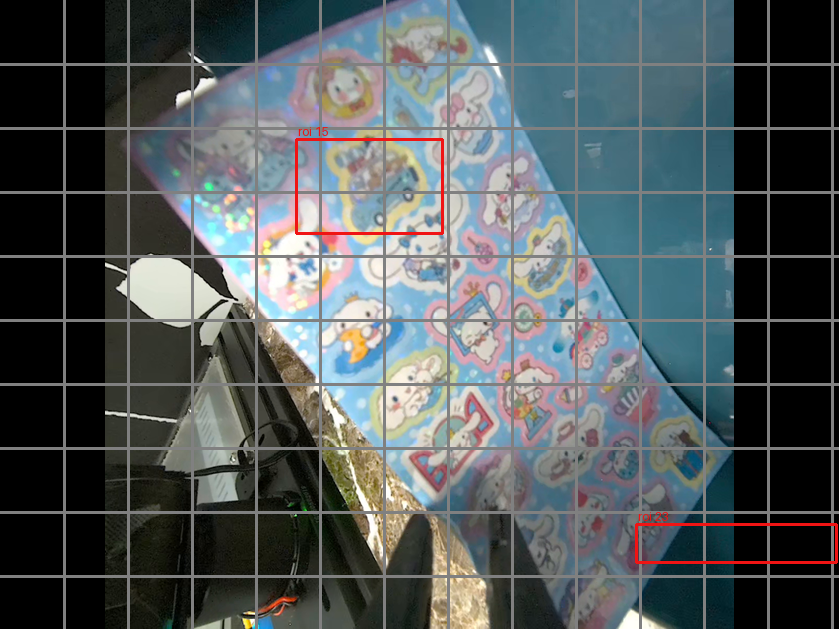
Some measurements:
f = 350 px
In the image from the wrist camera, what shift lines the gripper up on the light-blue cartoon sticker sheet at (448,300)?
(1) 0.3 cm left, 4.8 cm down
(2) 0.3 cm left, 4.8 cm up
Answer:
(2)
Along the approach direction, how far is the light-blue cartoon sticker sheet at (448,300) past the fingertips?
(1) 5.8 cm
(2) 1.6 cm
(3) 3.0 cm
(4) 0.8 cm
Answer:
(3)
